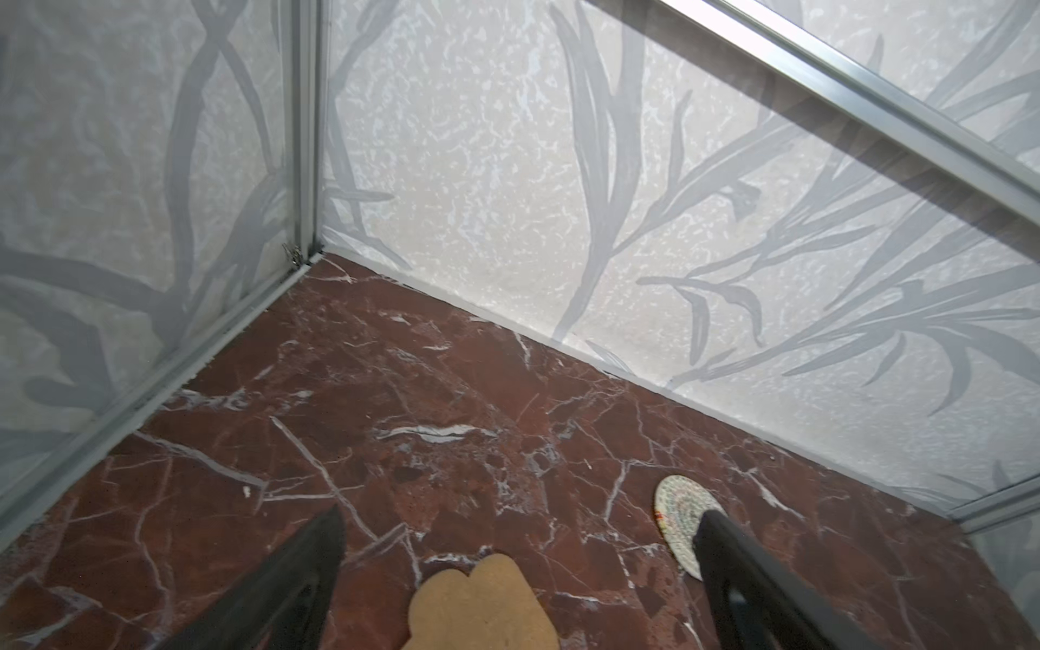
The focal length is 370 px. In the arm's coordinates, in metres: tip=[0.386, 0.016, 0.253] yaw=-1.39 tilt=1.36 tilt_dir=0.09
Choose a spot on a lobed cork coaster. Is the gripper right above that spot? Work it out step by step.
Lobed cork coaster: pixel (478, 612)
Going straight down, the gripper lands: below the image
Error right in the image ~ 0.063 m
Error up in the image ~ 0.043 m
Image right, in the arm's axes = (cos(yaw), sin(yaw)) = (cos(-1.39), sin(-1.39)) = (0.180, -0.984)
Image up, in the arm's axes = (-sin(yaw), cos(yaw)) = (0.984, 0.180)
Move = error right * image right + error up * image up = 0.063 * (0.180, -0.984) + 0.043 * (0.984, 0.180) = (0.054, -0.054) m
Goal = tip + move = (0.386, 0.016) + (0.054, -0.054) = (0.440, -0.038) m
Length of the move = sqrt(0.054**2 + (-0.054)**2) = 0.076 m
Lined up (within 0.02 m)? 0.076 >= 0.02, so no
